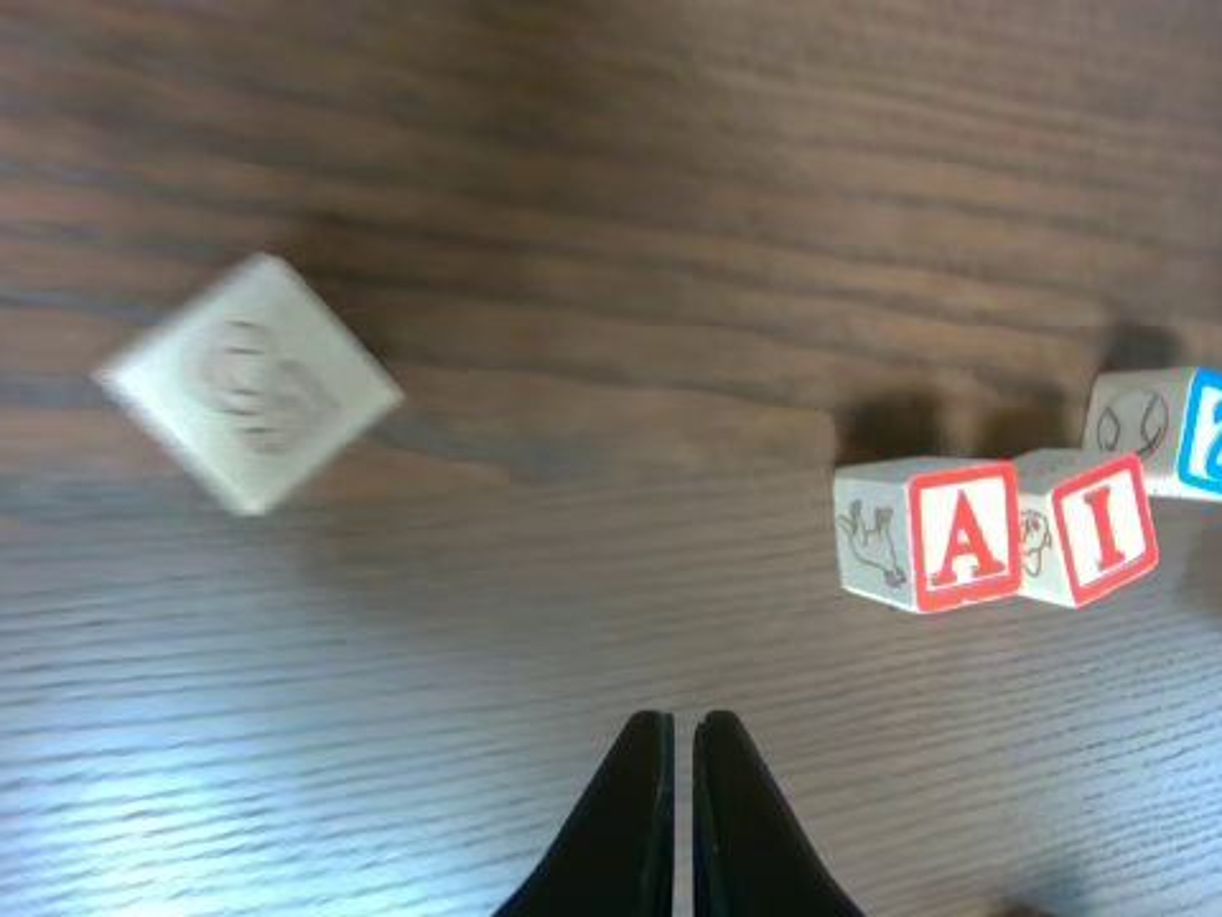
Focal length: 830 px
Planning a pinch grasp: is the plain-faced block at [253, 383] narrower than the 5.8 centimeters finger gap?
yep
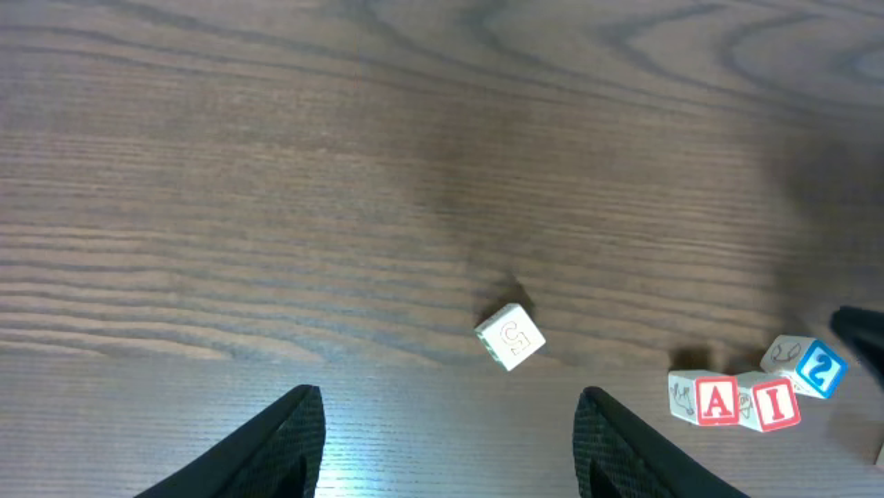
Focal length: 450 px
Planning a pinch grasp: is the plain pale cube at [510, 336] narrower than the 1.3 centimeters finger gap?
nope
